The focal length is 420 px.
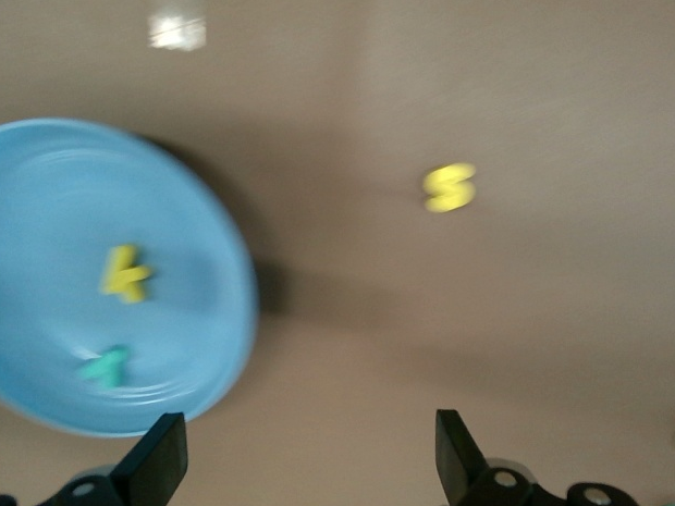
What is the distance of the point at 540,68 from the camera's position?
0.728 feet

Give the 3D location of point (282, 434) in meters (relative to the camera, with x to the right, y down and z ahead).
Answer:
(-0.039, 0.129, 0.297)

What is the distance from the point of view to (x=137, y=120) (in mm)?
241

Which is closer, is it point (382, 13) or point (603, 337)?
point (382, 13)

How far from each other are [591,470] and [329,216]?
25.8cm

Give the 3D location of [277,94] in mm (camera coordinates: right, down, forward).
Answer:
(-33, -87, 233)

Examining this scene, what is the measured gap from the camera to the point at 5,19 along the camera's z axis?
0.229 meters

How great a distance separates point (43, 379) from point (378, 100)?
281mm

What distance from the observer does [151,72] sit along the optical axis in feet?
0.764

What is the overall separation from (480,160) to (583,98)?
6.1cm

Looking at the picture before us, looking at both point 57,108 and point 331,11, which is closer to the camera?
point 331,11

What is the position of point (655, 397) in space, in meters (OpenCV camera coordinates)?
(0.210, 0.095, 0.273)

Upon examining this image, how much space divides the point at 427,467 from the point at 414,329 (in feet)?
0.363

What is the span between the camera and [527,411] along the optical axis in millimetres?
281

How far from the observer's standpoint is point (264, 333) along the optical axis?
27.4cm

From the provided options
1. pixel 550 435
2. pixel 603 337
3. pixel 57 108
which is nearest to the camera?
pixel 57 108

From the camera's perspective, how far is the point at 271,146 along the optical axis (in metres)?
0.241

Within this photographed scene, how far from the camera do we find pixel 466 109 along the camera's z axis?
0.230 m

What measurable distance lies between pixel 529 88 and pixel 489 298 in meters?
0.122

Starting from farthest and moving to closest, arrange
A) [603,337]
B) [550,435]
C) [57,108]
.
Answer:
1. [550,435]
2. [603,337]
3. [57,108]

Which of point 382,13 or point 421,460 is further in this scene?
point 421,460

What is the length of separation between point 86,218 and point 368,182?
0.170 metres

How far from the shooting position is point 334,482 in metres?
0.307
